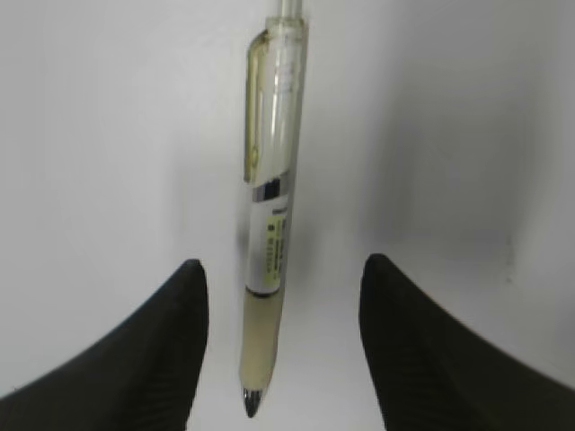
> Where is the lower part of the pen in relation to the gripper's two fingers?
The lower part of the pen is between the two gripper fingers.
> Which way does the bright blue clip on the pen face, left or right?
The clip is on the left side, but it is a pale yellowish colour, not bright blue.
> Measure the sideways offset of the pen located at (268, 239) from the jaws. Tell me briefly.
Looks like 5mm left.
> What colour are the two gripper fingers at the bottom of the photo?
Black
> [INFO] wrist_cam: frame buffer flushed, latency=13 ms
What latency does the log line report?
13 ms
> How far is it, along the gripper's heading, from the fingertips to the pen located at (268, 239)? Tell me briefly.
Something like 20mm.
